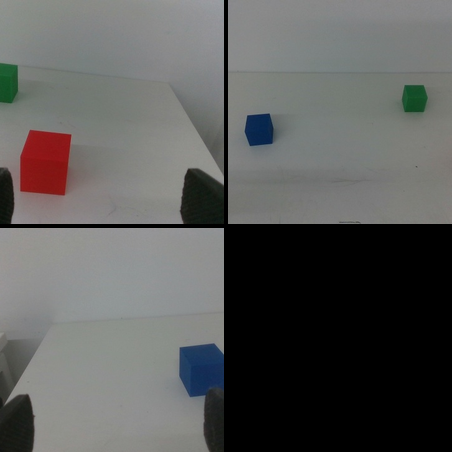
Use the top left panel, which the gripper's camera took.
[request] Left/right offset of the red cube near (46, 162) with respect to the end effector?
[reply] 4.8 centimeters to the left
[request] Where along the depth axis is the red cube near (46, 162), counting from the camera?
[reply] 29.8 centimeters
